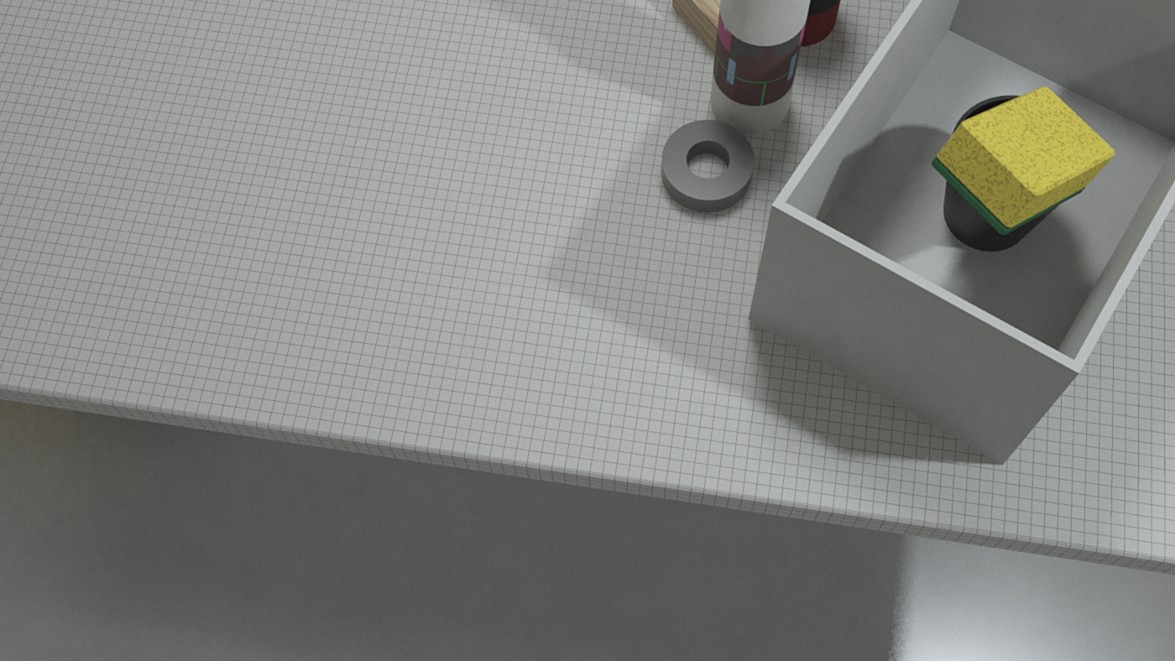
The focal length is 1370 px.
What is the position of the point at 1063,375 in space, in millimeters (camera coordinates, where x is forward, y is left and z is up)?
(785, -273, -26)

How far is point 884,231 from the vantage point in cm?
99.8

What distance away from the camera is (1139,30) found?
0.951 m

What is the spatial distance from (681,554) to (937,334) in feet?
2.457

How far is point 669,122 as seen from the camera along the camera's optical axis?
1.043 meters

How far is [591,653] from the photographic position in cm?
149.0

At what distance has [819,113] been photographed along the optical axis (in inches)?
41.04

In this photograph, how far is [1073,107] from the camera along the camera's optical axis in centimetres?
103.6

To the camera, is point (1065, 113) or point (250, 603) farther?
point (250, 603)

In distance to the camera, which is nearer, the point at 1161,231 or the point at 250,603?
the point at 1161,231

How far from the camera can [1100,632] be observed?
58.49 inches

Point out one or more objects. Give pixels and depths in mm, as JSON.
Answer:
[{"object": "sponge", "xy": [1022, 158], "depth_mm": 839}]

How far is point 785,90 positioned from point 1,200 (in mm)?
591

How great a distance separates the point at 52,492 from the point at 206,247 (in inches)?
27.72

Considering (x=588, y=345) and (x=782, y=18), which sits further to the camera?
(x=588, y=345)

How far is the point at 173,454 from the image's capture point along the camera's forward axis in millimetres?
1592

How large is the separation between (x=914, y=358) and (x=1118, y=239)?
22.5 cm

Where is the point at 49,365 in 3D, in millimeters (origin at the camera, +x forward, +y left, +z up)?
(976, 383, -25)
